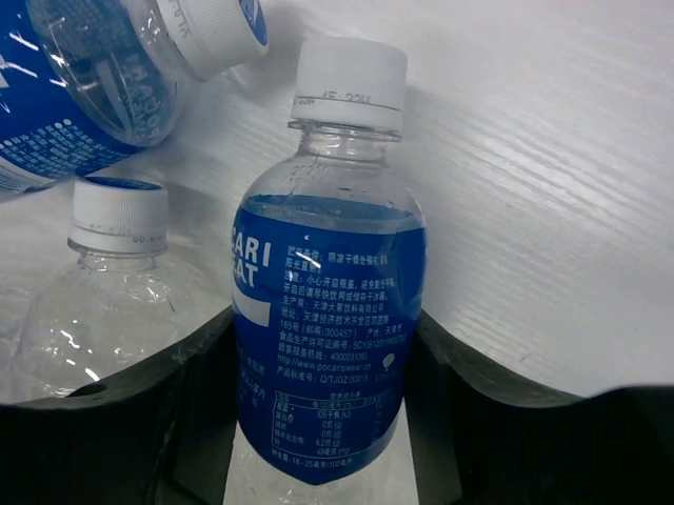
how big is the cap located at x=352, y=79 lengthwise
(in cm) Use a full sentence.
End to end, the cap located at x=352, y=79 spans about 2.8 centimetres.
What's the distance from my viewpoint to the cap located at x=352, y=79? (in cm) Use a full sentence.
From where the picture was taken, the cap located at x=352, y=79 is about 10.1 centimetres away.
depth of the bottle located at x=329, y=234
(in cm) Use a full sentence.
By my estimate, the bottle located at x=329, y=234 is 9.7 centimetres from the camera.
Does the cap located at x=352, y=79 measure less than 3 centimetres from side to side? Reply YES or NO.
YES.
